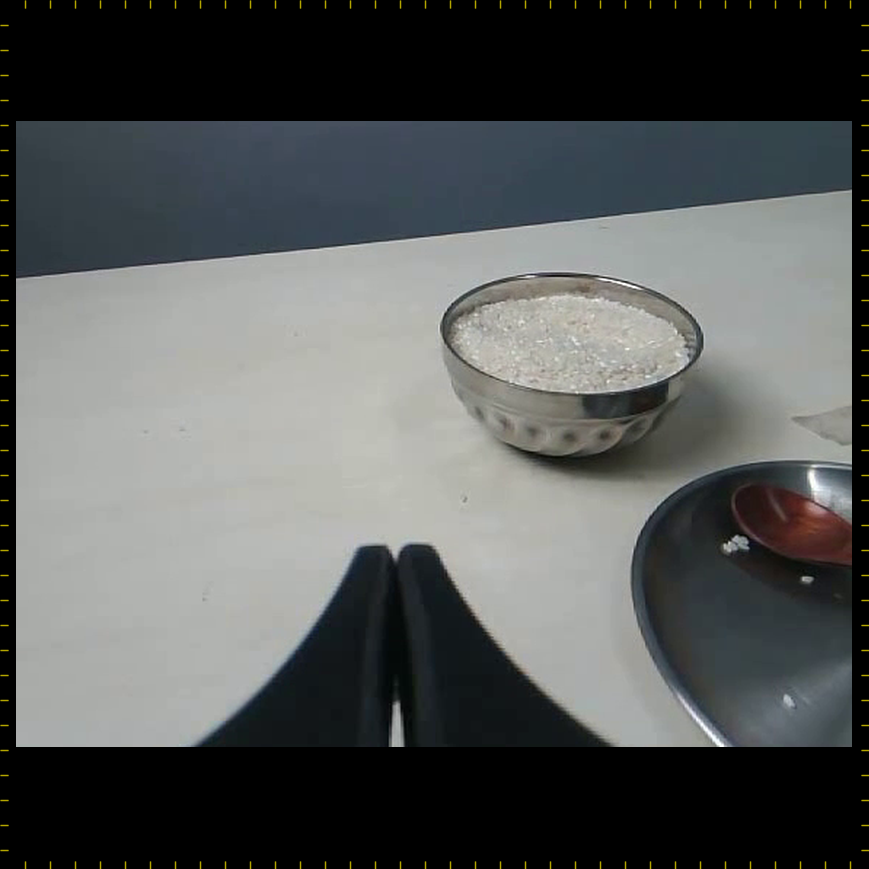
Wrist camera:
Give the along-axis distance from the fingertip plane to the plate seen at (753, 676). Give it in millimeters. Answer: Approximately 130 millimetres.
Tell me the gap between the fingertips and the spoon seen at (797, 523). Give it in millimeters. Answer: Approximately 292 millimetres.
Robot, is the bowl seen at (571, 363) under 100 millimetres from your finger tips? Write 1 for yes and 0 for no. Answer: 0
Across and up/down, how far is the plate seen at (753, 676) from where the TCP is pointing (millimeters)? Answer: 143 millimetres to the right / 128 millimetres down.
